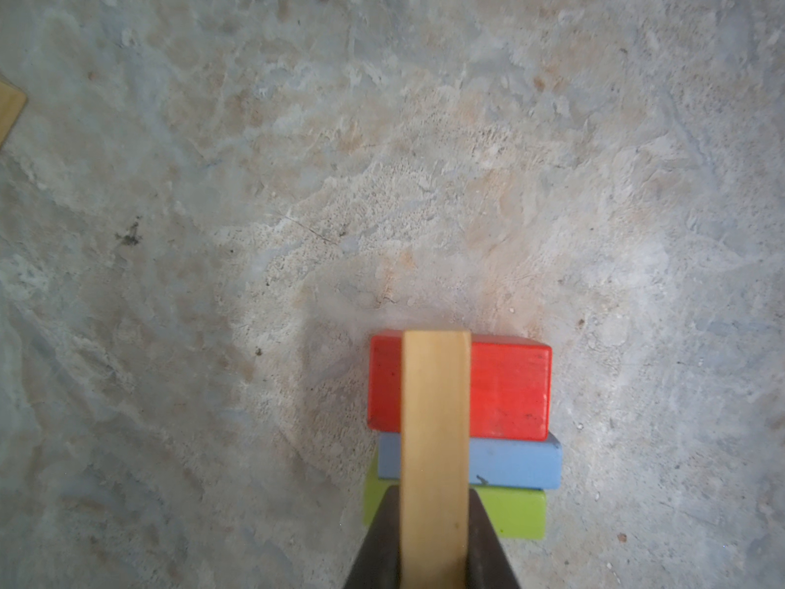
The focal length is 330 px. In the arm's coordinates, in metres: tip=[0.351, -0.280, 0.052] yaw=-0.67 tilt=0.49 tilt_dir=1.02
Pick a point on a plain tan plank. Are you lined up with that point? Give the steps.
Plain tan plank: at (435, 433)
Where the gripper would land: (422, 504)
Gap right in the image ~ 0.004 m
Gap up in the image ~ 0.027 m
Image right, in the arm's axes = (cos(yaw), sin(yaw)) = (cos(-0.67), sin(-0.67)) = (0.784, -0.621)
Image up, in the arm's axes = (-sin(yaw), cos(yaw)) = (0.621, 0.784)
Move = gap right * image right + gap up * image up = 0.004 * (0.784, -0.621) + 0.027 * (0.621, 0.784) = (0.020, 0.019) m
Target = tip + move = (0.351, -0.280) + (0.020, 0.019) = (0.371, -0.261) m
Length of the move = sqrt(0.020**2 + 0.019**2) = 0.028 m
Lined up (within 0.02 m)? 0.028 >= 0.02, so no
